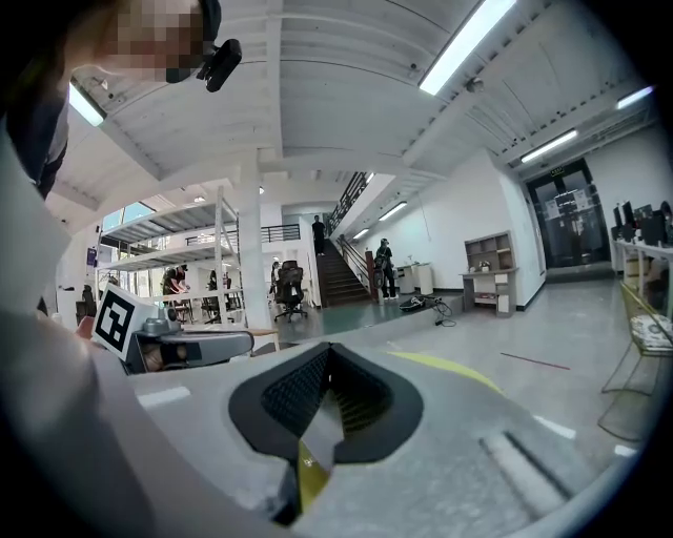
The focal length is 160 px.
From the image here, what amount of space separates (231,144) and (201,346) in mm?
2555

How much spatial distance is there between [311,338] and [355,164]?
101.70 inches

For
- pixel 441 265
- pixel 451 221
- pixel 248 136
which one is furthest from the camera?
pixel 441 265

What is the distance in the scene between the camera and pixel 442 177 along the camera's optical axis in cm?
261.6

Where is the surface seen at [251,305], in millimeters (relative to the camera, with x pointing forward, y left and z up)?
(1668, 944, -455)

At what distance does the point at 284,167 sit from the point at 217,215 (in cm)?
128.3

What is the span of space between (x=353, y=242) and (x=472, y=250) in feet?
11.909

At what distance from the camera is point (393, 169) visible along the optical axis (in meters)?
2.377

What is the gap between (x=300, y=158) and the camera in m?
1.966

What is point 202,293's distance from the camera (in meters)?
1.139

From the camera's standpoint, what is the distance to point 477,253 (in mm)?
2334

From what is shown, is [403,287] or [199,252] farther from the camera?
[403,287]

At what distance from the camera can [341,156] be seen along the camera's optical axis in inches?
82.76

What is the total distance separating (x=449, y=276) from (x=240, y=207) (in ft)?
13.307

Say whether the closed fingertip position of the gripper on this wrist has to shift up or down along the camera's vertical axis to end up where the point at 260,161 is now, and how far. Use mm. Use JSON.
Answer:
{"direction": "up", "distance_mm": 1499}

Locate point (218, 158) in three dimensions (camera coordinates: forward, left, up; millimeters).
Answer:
(1718, 1672, 1547)

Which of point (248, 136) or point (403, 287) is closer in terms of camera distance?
point (248, 136)

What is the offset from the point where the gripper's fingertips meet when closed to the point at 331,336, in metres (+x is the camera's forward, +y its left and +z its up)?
(1.831, 0.029, -0.865)

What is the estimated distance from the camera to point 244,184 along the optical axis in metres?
1.767

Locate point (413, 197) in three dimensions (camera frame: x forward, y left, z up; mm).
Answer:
(3769, -2102, 1821)

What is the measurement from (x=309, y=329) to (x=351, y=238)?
380.4cm

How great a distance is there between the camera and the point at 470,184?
2245 mm

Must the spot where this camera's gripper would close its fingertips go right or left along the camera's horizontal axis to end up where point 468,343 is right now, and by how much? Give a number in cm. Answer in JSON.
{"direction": "right", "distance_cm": 164.9}

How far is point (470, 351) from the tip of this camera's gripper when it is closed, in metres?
2.150

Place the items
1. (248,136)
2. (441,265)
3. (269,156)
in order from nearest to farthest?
(248,136) → (269,156) → (441,265)

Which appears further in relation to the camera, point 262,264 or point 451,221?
point 451,221

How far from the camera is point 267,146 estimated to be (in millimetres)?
1811
